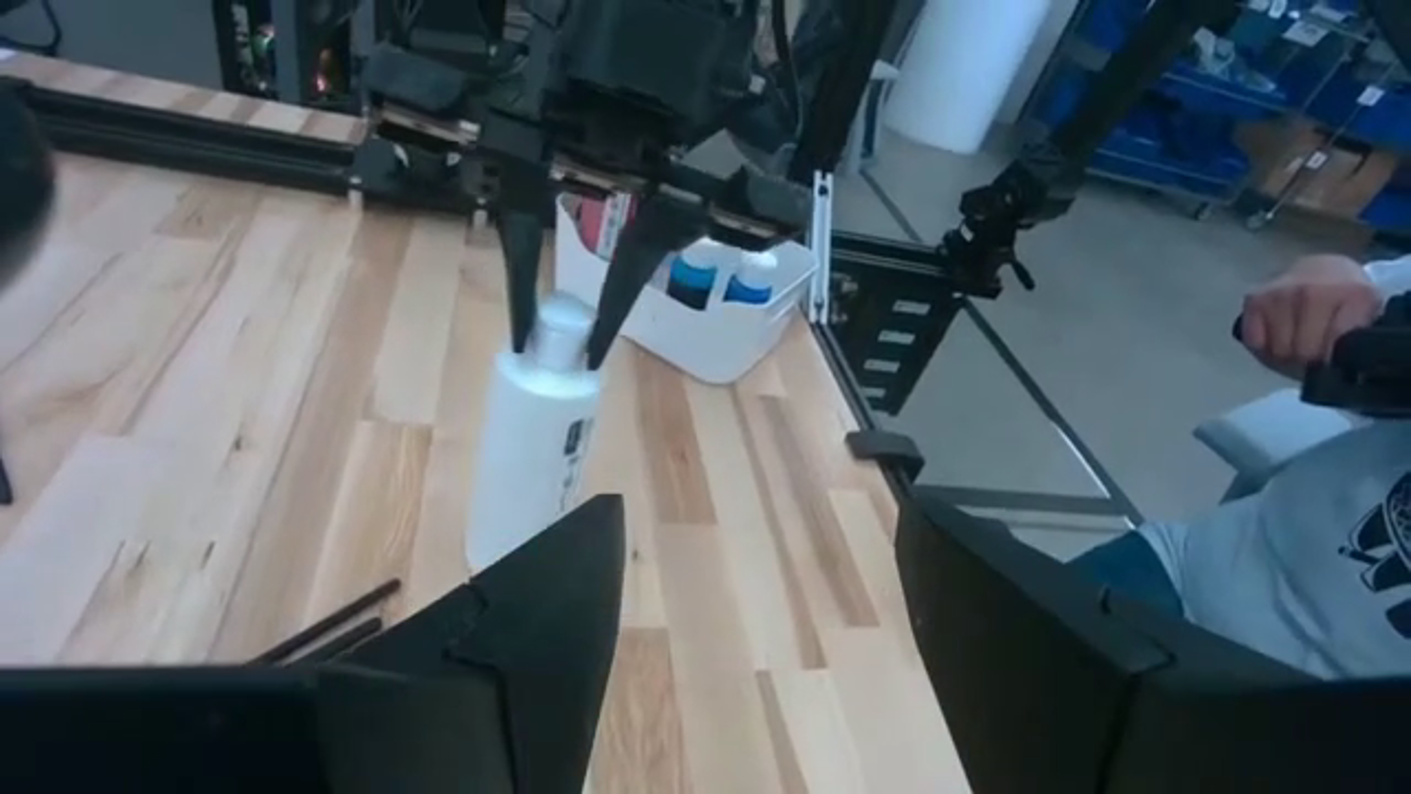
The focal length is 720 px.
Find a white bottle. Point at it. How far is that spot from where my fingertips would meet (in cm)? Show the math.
Where the fingertips would meet: at (776, 529), depth ≈ 11.0 cm
White bottle: at (545, 389), depth ≈ 30.0 cm
Forward = object depth − fingertip depth = 30.0 − 11.0 = 19.0 cm
Right of the fingertips ≈ -7.9 cm
Down from the fingertips ≈ -2.5 cm
Total distance = √(forward² + right² + down²) = √(19.0² + (-7.9)² + (-2.5)²) = 20.7 cm
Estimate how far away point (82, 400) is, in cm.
39.7
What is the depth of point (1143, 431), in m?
2.513
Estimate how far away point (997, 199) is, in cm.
78.6
